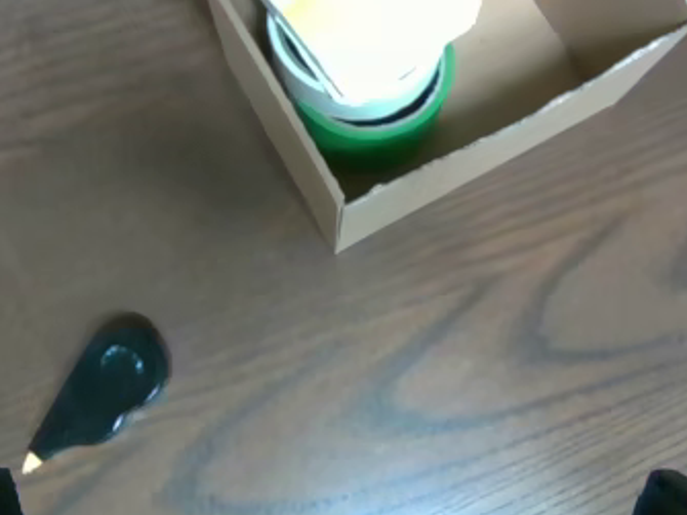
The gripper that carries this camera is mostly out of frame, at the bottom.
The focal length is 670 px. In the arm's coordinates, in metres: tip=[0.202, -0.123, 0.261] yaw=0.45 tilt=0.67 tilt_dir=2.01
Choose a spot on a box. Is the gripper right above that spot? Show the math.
Box: at (587, 13)
Going straight down, the gripper lands at: (310, 439)
Gap right in the image ~ 0.151 m
Gap up in the image ~ 0.232 m
Image right, in the arm's axes = (cos(yaw), sin(yaw)) = (cos(0.45), sin(0.45)) = (0.900, 0.435)
Image up, in the arm's axes = (-sin(yaw), cos(yaw)) = (-0.435, 0.900)
Move = gap right * image right + gap up * image up = 0.151 * (0.900, 0.435) + 0.232 * (-0.435, 0.900) = (0.035, 0.274) m
Goal = tip + move = (0.202, -0.123) + (0.035, 0.274) = (0.237, 0.151) m
Distance to move = sqrt(0.035**2 + 0.274**2) = 0.276 m
Lined up (within 0.02 m)? 0.276 >= 0.02, so no
